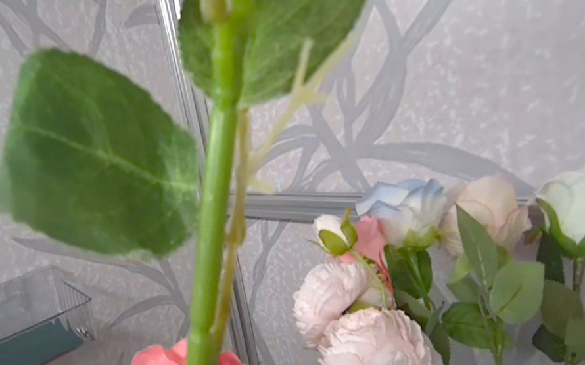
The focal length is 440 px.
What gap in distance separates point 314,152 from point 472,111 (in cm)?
19.8

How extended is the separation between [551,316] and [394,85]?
29.7cm

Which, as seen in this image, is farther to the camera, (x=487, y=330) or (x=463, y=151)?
(x=463, y=151)

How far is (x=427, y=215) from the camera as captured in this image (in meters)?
0.401

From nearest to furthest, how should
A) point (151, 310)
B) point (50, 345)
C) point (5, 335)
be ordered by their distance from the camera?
point (50, 345) → point (5, 335) → point (151, 310)

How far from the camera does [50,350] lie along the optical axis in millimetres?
464

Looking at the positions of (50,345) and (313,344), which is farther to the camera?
(50,345)

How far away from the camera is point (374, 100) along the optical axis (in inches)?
22.97

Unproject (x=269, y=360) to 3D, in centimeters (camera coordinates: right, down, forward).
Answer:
(-4.6, 31.5, 82.5)

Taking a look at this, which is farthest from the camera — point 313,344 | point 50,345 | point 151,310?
point 151,310

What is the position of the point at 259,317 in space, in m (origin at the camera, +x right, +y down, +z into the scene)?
(-0.065, 0.236, 0.814)

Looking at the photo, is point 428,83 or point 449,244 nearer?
point 449,244

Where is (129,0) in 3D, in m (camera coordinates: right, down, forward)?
(-0.252, -0.260, 0.669)

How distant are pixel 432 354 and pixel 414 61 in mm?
331

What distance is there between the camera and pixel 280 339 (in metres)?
0.792

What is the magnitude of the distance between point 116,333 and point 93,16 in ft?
1.484

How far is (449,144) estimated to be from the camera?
54.8cm

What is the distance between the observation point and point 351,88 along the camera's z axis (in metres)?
0.596

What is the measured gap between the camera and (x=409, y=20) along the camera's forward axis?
54.0 cm

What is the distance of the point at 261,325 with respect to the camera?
812 millimetres

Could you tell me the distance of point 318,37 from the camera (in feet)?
0.287

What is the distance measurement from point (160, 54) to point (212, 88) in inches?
26.83

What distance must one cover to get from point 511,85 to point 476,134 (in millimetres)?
51
